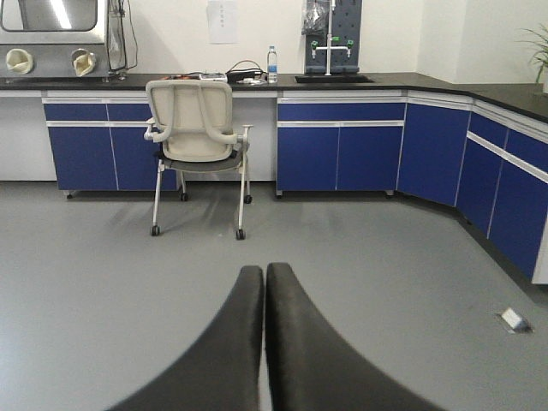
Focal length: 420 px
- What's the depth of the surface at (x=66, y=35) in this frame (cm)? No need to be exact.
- 257 cm
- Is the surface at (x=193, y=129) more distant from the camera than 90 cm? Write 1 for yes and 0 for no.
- 1
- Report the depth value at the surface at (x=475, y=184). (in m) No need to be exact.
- 2.22 m
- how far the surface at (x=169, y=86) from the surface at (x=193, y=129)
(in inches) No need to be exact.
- 9 in
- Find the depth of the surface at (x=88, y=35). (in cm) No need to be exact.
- 258 cm
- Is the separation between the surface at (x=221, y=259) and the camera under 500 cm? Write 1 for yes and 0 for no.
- 1
